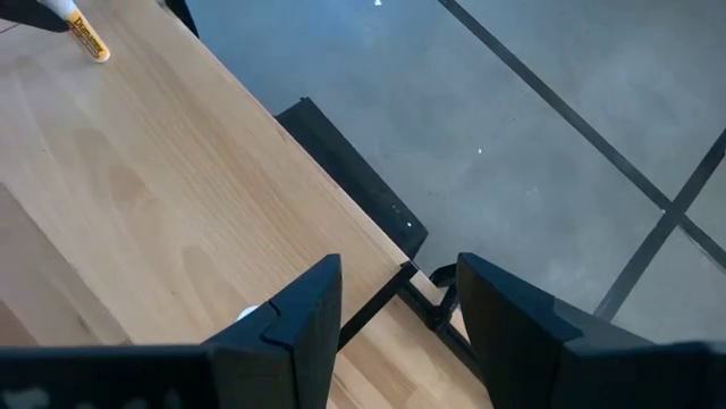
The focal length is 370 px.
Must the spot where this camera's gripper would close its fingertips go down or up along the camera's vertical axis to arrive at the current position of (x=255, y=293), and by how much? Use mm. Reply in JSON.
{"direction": "down", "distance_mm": 54}

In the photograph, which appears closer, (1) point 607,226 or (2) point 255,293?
(2) point 255,293

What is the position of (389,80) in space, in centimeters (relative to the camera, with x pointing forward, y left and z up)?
(154.4, -7.6, 53.0)

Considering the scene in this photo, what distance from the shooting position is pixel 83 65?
0.33m

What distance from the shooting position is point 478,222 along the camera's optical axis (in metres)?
1.44

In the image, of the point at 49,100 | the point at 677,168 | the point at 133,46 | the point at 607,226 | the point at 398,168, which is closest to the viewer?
the point at 49,100

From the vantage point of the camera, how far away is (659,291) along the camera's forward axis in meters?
1.52

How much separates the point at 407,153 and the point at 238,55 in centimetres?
77.1

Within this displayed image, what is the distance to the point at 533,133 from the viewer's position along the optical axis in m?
1.62

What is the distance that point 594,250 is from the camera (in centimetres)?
151.8

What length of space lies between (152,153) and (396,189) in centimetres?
113.1

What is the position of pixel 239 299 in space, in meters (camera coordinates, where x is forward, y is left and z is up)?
(0.299, 0.108, -0.076)

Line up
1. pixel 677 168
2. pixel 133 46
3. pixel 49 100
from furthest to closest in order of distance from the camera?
pixel 677 168 → pixel 133 46 → pixel 49 100

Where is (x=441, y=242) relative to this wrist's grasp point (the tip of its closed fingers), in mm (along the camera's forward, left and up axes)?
(1280, -255, -119)

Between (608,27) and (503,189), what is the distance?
119.4cm

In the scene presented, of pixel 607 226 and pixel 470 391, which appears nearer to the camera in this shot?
pixel 470 391

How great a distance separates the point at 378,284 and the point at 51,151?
29.7 centimetres

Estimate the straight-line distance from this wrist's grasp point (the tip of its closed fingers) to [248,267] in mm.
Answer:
231

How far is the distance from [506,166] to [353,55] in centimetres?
79.7

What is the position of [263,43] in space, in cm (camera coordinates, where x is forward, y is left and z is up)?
(147.1, 43.5, 65.3)

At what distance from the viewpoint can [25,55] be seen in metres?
0.32

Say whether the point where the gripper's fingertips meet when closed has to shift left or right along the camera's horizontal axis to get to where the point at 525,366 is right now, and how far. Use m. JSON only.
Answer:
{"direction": "right", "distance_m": 0.019}

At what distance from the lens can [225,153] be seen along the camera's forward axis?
330 millimetres

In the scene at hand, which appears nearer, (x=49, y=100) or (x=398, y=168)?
(x=49, y=100)

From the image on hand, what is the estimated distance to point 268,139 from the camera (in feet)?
1.12

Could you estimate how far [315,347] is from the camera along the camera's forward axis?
0.07 meters

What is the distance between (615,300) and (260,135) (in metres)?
1.63
